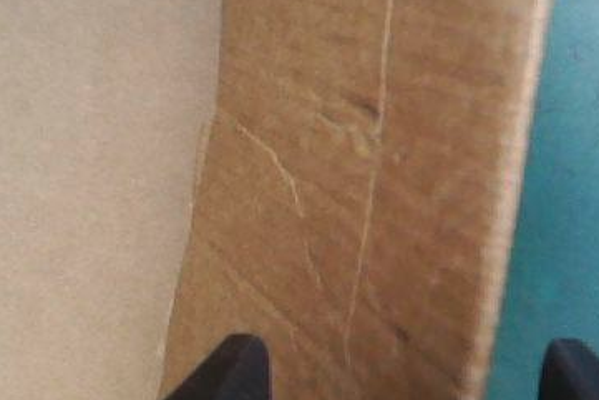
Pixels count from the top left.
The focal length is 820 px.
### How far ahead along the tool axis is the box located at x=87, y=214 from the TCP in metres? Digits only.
0.095

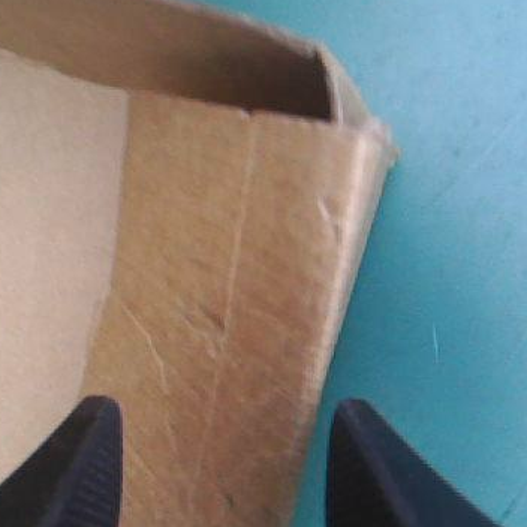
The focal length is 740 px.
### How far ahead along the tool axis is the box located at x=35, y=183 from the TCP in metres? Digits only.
0.131

